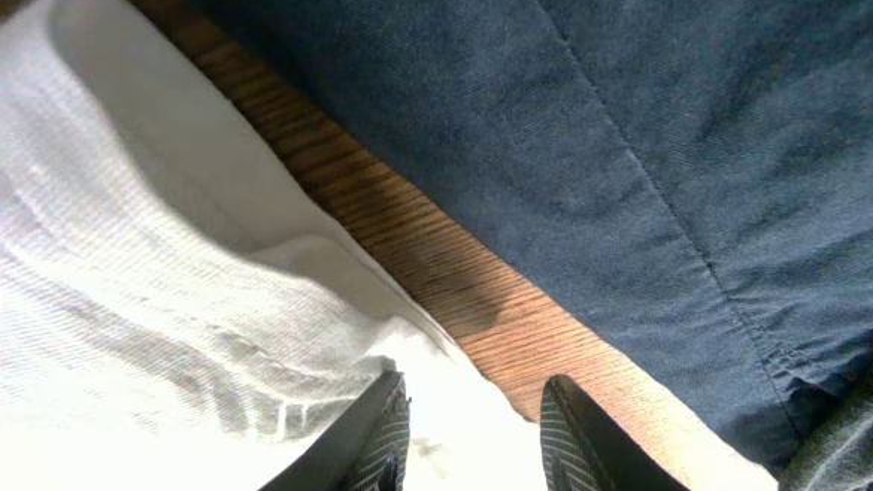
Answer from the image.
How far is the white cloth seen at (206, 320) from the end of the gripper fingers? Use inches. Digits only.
2.0
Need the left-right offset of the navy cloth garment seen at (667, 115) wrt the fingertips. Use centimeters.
2.5 right
